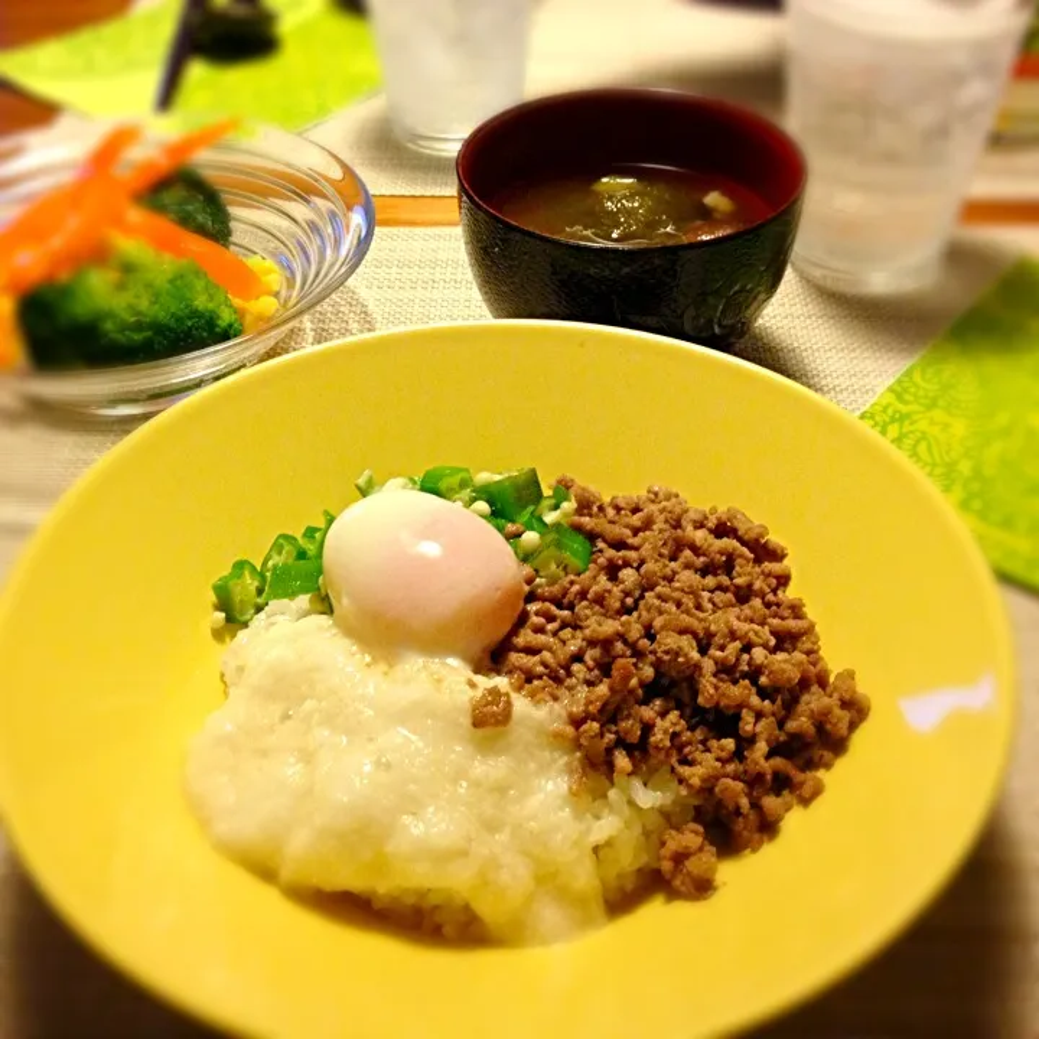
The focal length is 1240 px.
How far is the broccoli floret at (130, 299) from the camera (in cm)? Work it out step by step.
Edge pixels: (23, 345), (227, 294)
True size ~ 4.9 cm
Size in the image = sqrt((227 - 23)**2 + (345 - 294)**2) = 210 px
Distance from the camera = focal length * true size / size in the image = 1240 * 4.9 / 210 = 28.9 cm
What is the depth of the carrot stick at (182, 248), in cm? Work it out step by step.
Edge pixels: (125, 212), (260, 290)
True size ~ 4.2 cm
Size in the image = sqrt((260 - 125)**2 + (290 - 212)**2) = 156 px
Distance from the camera = focal length * true size / size in the image = 1240 * 4.2 / 156 = 33.4 cm
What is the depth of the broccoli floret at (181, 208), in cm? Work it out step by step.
Edge pixels: (142, 195), (229, 244)
True size ~ 2.6 cm
Size in the image = sqrt((229 - 142)**2 + (244 - 195)**2) = 100 px
Distance from the camera = focal length * true size / size in the image = 1240 * 2.6 / 100 = 32.2 cm
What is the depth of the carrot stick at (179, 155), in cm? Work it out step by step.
Edge pixels: (129, 191), (232, 119)
True size ~ 3.1 cm
Size in the image = sqrt((232 - 129)**2 + (191 - 119)**2) = 126 px
Distance from the camera = focal length * true size / size in the image = 1240 * 3.1 / 126 = 30.5 cm
